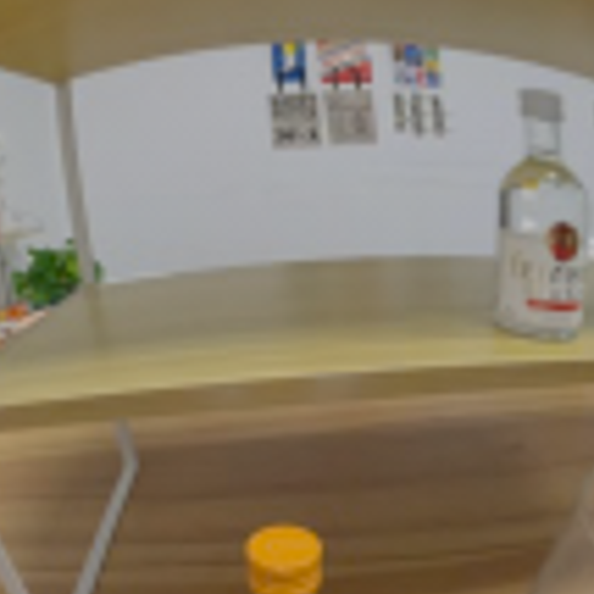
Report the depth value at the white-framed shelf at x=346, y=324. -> Roughly 0.196 m.
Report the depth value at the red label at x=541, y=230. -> Roughly 0.159 m.
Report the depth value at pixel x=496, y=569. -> Roughly 0.240 m.
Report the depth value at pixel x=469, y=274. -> Roughly 0.284 m.
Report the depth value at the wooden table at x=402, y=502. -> Roughly 0.312 m.
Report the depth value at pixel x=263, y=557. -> Roughly 0.087 m.
